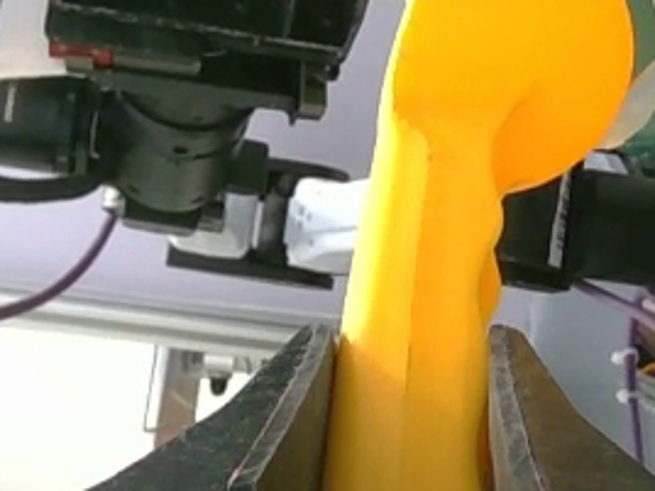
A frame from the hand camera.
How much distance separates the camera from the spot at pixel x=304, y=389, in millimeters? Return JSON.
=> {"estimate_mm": 112}
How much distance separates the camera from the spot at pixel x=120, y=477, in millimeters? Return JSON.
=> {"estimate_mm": 90}
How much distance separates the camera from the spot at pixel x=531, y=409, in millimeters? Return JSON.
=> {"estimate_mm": 102}
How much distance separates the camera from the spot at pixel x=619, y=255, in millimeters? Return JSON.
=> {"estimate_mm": 512}
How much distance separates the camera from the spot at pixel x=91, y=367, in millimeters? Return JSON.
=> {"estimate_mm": 3234}
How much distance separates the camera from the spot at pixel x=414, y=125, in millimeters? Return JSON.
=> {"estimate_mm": 163}
